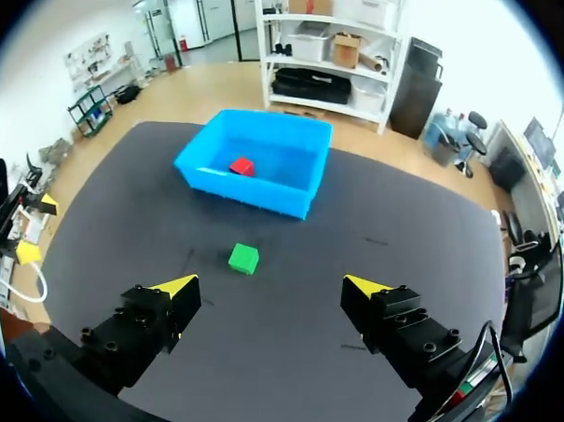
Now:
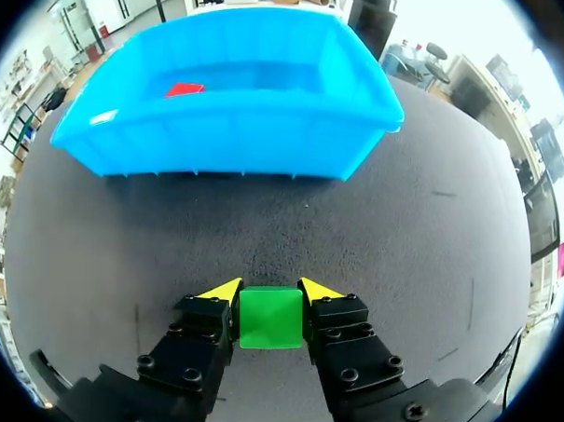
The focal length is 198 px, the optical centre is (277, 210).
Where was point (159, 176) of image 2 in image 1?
[224, 198]
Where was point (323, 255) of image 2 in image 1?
[281, 249]
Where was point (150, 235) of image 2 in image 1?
[212, 222]
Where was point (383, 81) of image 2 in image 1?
[317, 178]
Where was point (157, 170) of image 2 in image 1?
[224, 195]
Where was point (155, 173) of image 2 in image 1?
[222, 196]
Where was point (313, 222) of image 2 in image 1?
[283, 235]
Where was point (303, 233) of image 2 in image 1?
[276, 238]
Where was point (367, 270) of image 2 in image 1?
[301, 263]
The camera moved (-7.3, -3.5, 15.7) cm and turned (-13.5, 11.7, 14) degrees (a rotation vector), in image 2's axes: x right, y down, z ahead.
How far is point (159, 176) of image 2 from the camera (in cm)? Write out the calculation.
Same point in image 1: (224, 198)
Lens distortion: too large to triangulate
Depth ≈ 13.2 cm
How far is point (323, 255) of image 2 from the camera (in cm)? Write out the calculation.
Same point in image 1: (281, 249)
Lens distortion: small
With the camera's turn undone = (281, 249) rotated by (13.5, -11.7, -14) degrees = (244, 205)
Parallax in x = 244 - 323 = -79 px
Pixels from centre = 244 - 277 = -33 px
Depth = (focal length × move right - pixels from centre × move ahead) / parallax = (198 × (-7.3) - (-33) × 15.7) / (-79) = (-1445.4 - (-518.1)) / (-79) = -927.3 / (-79) = 11.7 cm
